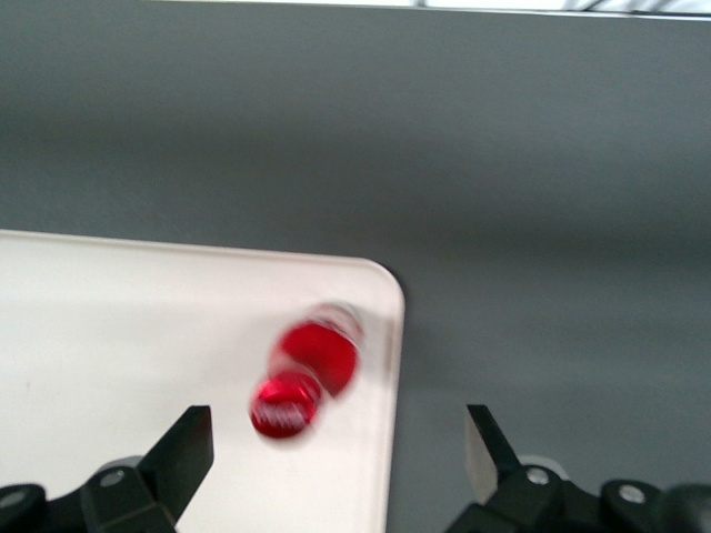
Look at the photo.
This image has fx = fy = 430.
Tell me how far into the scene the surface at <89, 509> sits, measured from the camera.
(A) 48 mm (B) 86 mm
B
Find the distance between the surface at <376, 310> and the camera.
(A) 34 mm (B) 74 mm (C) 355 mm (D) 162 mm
C
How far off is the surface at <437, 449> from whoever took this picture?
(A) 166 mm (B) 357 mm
B
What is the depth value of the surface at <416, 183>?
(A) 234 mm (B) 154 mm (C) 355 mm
C
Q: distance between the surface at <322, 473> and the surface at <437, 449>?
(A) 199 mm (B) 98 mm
B
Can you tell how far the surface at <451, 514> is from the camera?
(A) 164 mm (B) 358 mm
B
